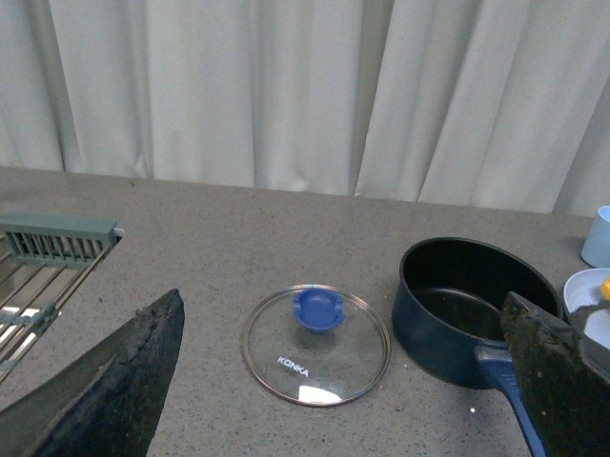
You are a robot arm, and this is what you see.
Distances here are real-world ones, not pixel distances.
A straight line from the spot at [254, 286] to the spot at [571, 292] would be 436 millimeters long.
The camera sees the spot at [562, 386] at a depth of 78 millimeters.
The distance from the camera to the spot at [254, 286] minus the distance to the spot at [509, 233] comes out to -151 millimeters.
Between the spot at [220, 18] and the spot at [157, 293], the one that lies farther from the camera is the spot at [220, 18].
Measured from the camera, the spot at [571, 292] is 519 millimeters away.
